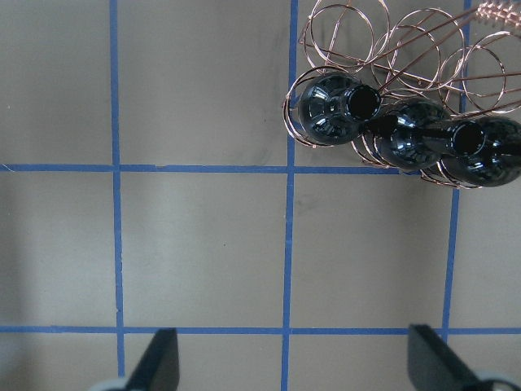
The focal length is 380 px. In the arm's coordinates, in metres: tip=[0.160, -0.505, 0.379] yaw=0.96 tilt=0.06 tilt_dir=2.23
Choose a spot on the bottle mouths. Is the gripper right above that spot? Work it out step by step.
Bottle mouths: pixel (361, 102)
Going straight down, the gripper lands at: (267, 220)
Offset right in the picture ≈ 0.066 m
Offset up in the picture ≈ 0.118 m
Picture right, in the arm's axes = (cos(yaw), sin(yaw)) = (cos(0.96), sin(0.96)) = (0.574, 0.819)
Picture up, in the arm's axes = (-sin(yaw), cos(yaw)) = (-0.819, 0.574)
Move = offset right · picture right + offset up · picture up = 0.066 · (0.574, 0.819) + 0.118 · (-0.819, 0.574) = (-0.059, 0.122) m
Goal = tip + move = (0.160, -0.505) + (-0.059, 0.122) = (0.101, -0.383) m
Distance to move = √((-0.059)² + 0.122²) = 0.136 m
Lined up (within 0.02 m)? 0.136 ≥ 0.02, so no
